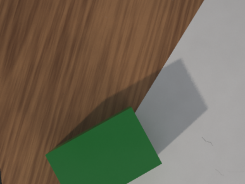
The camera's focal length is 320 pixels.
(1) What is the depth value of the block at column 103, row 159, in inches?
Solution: 10.4 in.
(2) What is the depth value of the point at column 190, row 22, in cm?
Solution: 30.2 cm.
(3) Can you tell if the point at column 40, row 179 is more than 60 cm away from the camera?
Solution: No.
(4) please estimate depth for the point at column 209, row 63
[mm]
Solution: 302 mm.
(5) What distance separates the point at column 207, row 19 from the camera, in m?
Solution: 0.302 m.
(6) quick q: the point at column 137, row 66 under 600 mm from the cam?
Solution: Yes.
